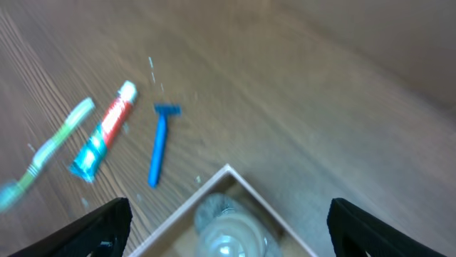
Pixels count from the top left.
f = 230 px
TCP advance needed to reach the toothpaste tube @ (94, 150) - 8.0 inches
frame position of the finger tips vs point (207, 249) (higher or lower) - Higher
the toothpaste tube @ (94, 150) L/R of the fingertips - Left
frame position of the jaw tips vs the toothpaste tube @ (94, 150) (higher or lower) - Lower
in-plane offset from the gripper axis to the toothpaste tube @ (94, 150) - 7.2 inches left, 3.6 inches down
